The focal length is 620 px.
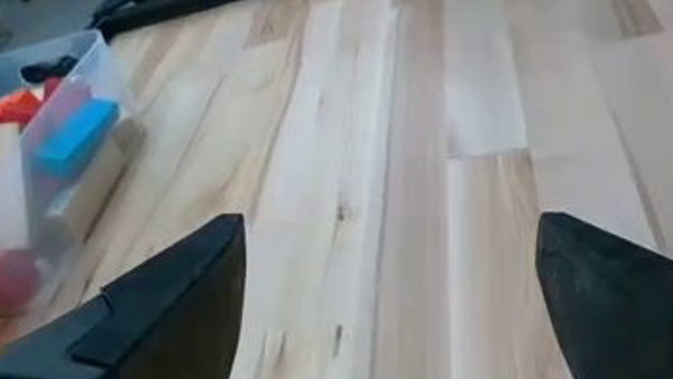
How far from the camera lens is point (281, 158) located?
1.285ft

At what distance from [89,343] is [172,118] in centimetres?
43.4

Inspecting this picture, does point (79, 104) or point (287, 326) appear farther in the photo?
point (79, 104)

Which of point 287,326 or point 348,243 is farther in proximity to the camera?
point 348,243

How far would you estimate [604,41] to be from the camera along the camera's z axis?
37.1cm

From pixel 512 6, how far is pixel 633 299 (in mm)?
394

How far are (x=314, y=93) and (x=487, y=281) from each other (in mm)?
211

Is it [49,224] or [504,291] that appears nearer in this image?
[504,291]

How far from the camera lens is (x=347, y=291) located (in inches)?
11.76

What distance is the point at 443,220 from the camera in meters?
0.311

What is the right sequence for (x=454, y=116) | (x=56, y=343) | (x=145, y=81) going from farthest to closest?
(x=145, y=81)
(x=454, y=116)
(x=56, y=343)

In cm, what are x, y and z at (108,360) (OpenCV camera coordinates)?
(-2.2, 1.6, 6.1)

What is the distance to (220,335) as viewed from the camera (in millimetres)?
91

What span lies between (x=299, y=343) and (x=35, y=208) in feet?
0.647

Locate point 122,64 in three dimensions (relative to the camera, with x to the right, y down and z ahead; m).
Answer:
(-0.208, -0.121, 0.591)

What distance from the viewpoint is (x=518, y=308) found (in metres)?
0.262

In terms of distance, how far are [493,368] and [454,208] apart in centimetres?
8.9

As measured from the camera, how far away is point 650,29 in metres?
0.363

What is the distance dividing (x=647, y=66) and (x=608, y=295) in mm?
303

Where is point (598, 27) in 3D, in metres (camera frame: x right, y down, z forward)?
(0.164, -0.101, 0.382)

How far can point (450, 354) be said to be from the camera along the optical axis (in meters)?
0.257

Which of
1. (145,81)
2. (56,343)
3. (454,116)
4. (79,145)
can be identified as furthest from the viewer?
(145,81)

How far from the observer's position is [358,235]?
0.322 m
